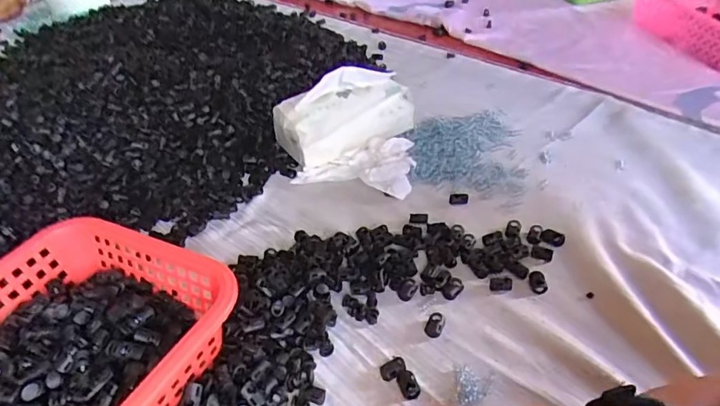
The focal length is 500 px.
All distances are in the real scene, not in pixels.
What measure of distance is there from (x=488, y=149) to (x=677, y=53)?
1.406ft

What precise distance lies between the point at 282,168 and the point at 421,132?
0.188 meters

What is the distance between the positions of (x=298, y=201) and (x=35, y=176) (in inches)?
11.52

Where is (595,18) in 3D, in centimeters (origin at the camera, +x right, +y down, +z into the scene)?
(44.0, -34.4, 92.8)

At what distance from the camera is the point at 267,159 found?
2.032ft

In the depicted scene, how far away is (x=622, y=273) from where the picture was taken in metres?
0.457

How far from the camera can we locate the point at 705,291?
0.433m

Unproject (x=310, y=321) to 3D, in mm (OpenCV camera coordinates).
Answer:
(-41, 99, 416)

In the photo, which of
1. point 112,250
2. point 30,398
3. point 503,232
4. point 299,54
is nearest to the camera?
point 30,398

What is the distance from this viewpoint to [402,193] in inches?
21.84

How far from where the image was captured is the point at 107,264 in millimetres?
451

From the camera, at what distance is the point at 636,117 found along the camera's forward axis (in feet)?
2.155

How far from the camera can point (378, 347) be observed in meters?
0.410

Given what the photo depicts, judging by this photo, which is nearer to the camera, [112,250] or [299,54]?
[112,250]

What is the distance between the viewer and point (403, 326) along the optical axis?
16.84 inches

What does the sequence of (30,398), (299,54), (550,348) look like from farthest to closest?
(299,54) → (550,348) → (30,398)

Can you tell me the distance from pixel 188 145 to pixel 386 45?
0.451 m

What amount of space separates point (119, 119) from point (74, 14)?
27.76 inches

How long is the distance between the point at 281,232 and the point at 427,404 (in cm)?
23.9

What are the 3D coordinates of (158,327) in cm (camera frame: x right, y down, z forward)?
(-16.2, 10.0, 40.0)

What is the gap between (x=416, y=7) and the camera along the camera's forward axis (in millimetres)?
1012

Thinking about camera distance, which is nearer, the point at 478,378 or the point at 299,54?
the point at 478,378

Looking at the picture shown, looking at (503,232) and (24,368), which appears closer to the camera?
(24,368)
